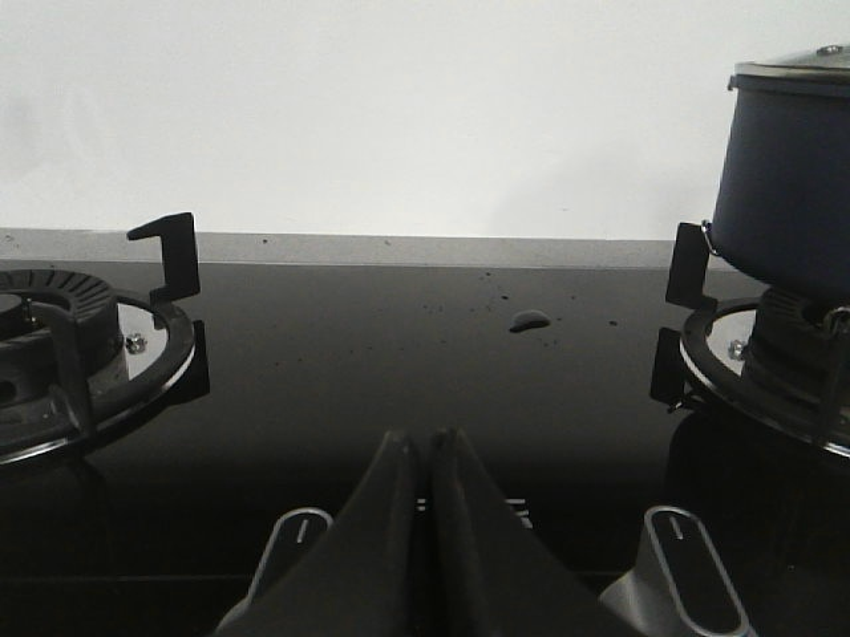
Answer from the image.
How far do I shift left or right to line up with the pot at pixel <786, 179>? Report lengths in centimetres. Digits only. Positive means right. +15.4
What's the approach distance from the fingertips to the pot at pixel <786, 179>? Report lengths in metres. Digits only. 0.176
